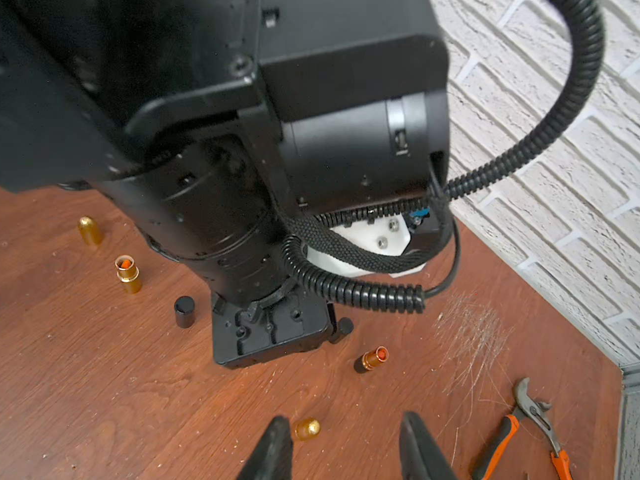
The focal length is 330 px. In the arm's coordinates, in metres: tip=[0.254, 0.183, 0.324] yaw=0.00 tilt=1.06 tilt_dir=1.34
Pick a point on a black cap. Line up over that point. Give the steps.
Black cap: pixel (189, 315)
Going straight down, the gripper lands at: (236, 457)
Offset right in the picture ≈ -0.076 m
Offset up in the picture ≈ 0.123 m
Picture right, in the arm's axes = (cos(yaw), sin(yaw)) = (cos(0.00), sin(0.00)) = (1.000, 0.000)
Picture up, in the arm's axes = (-sin(yaw), cos(yaw)) = (0.000, 1.000)
Move = offset right · picture right + offset up · picture up = -0.076 · (1.000, 0.000) + 0.123 · (0.000, 1.000) = (-0.076, 0.123) m
Target = tip + move = (0.254, 0.183) + (-0.076, 0.123) = (0.178, 0.306) m
Distance to move = √((-0.076)² + 0.123²) = 0.145 m
Lined up before the move (within 0.02 m)? 0.145 ≥ 0.02, so no
